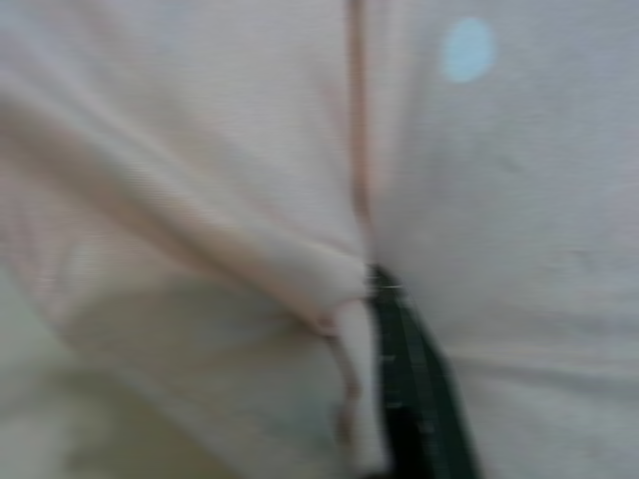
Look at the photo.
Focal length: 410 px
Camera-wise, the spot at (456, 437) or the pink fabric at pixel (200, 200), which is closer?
the spot at (456, 437)
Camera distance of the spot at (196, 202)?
approximately 8.5 cm
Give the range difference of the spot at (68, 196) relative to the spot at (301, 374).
approximately 2.0 cm
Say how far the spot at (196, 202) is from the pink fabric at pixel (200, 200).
approximately 0.1 cm
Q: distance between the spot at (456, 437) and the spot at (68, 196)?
approximately 9.8 cm
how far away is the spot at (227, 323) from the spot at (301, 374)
approximately 2.2 cm
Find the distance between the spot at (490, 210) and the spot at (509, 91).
approximately 2.4 cm
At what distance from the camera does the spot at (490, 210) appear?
approximately 8.5 cm
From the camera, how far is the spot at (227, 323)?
approximately 8.9 cm
